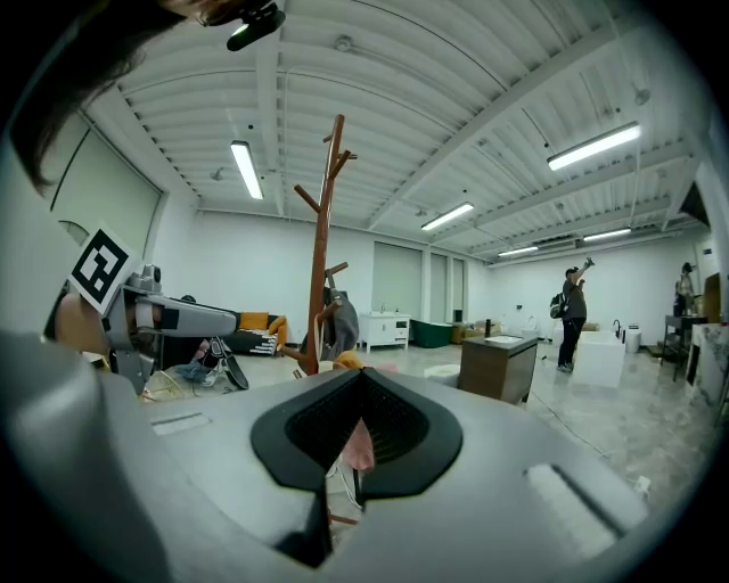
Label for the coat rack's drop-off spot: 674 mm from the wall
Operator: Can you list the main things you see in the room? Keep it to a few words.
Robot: Wooden coat rack, sofa, cabinets, green tub, person, ceiling lights
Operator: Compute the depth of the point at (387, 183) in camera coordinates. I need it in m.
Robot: approximately 2.48m
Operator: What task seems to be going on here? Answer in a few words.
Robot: Unclear, perhaps handling items on a rack
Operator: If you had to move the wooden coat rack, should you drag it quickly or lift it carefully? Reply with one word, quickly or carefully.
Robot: Carefully
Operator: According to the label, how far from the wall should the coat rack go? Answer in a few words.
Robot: 674 mm from the wall
